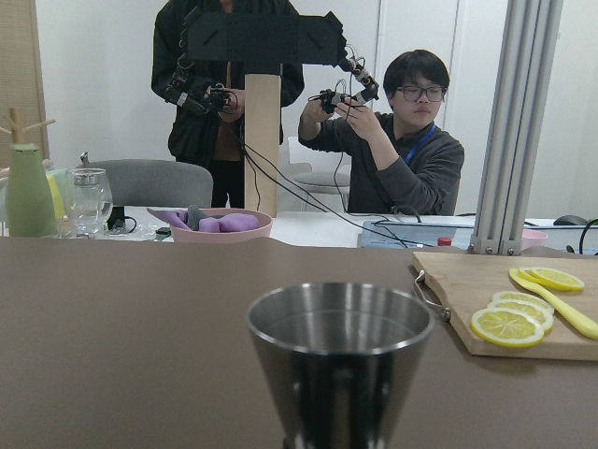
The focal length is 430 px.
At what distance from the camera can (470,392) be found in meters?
0.33

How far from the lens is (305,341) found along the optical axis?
13.8 cm

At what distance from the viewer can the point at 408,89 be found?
1327 millimetres

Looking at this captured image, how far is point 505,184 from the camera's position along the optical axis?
1.997 feet

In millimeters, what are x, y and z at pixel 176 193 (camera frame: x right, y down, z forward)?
(-390, -107, 1374)

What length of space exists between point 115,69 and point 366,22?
1.37m

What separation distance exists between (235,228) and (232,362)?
1.474 feet

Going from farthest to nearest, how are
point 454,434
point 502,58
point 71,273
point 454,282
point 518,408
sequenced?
point 502,58 → point 71,273 → point 454,282 → point 518,408 → point 454,434

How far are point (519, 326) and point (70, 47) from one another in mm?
2593

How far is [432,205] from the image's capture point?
1.35 metres

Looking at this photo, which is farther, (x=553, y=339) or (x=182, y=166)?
(x=182, y=166)

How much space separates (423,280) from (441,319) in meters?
0.09

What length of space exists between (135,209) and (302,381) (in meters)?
1.31

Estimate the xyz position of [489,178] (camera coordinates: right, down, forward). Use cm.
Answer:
(26.6, -6.9, 61.1)

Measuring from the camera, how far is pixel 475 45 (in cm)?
236.8

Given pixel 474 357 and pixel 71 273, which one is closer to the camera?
pixel 474 357

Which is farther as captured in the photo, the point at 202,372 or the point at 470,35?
the point at 470,35

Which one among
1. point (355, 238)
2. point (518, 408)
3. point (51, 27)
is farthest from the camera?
point (51, 27)

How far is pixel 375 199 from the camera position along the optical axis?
1.44 metres

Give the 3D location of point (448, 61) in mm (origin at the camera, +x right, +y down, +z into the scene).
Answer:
(817, -912, 2391)

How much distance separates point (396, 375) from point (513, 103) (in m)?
0.58

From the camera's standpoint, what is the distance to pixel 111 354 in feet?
1.19

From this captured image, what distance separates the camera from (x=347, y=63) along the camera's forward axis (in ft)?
3.97
